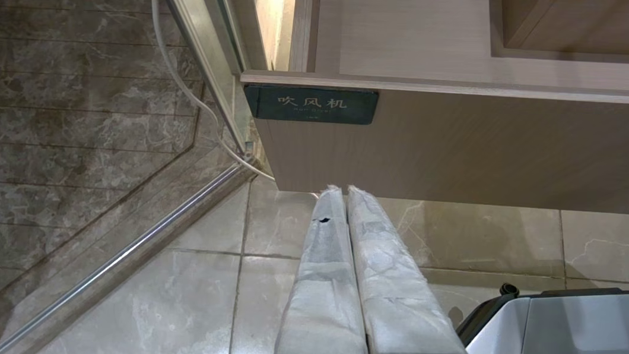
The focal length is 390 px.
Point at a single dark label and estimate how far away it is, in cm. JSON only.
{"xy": [312, 105], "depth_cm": 28.9}
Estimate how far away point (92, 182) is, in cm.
71.6
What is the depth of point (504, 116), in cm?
28.8
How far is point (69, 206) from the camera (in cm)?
70.6
